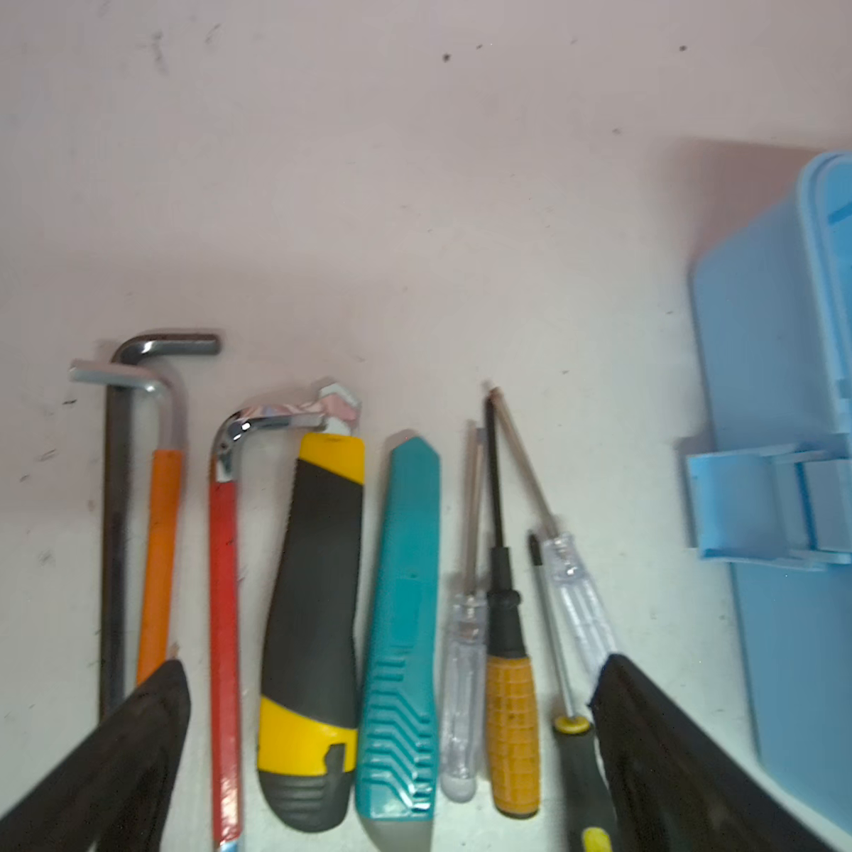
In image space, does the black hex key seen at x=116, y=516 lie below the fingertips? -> No.
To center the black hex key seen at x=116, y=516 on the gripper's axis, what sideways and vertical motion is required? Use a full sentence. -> Aligning the claw with the black hex key seen at x=116, y=516 in the gripper's frame takes 11.0 centimetres to the left and 3.4 centimetres down.
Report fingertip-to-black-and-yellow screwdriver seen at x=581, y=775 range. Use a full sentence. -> The separation between the fingertips and the black-and-yellow screwdriver seen at x=581, y=775 measures 15.8 centimetres.
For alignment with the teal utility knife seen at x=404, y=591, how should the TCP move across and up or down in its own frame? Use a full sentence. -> The alignment correction needed for the teal utility knife seen at x=404, y=591 in the gripper's frame is 0.8 centimetres to the right and 6.3 centimetres down.
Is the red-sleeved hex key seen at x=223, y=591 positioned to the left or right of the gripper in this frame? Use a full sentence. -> The red-sleeved hex key seen at x=223, y=591 is positioned to the gripper's left.
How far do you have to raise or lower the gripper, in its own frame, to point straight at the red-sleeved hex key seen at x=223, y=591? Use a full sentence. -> In gripper coordinates, the vertical correction needed to align with the red-sleeved hex key seen at x=223, y=591 is 5.8 centimetres down.
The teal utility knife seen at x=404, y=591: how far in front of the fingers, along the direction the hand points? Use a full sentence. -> The fingertips would draw level with the teal utility knife seen at x=404, y=591 after a forward move of 8.7 centimetres.
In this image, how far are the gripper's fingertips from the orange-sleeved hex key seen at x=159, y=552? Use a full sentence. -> Distance from the claw tips to the orange-sleeved hex key seen at x=159, y=552 is estimated at 13.5 centimetres.
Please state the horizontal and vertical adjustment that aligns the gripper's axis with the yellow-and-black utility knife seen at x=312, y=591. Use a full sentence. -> The alignment correction needed for the yellow-and-black utility knife seen at x=312, y=591 in the gripper frame is 3.0 centimetres to the left and 5.6 centimetres down.
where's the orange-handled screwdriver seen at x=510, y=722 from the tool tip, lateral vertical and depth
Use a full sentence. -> In the tool frame, the orange-handled screwdriver seen at x=510, y=722 is offset from the fingertips by 5.0 centimetres to the right, 10.1 centimetres down and 5.9 centimetres forward.
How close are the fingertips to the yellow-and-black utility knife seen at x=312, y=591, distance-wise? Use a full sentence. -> From the end effector fingertips to the yellow-and-black utility knife seen at x=312, y=591 it is 10.3 centimetres.
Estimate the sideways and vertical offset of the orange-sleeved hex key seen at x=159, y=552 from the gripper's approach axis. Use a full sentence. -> To center the orange-sleeved hex key seen at x=159, y=552 on the tool axis, the gripper moves 9.1 centimetres to the left and 4.4 centimetres down.
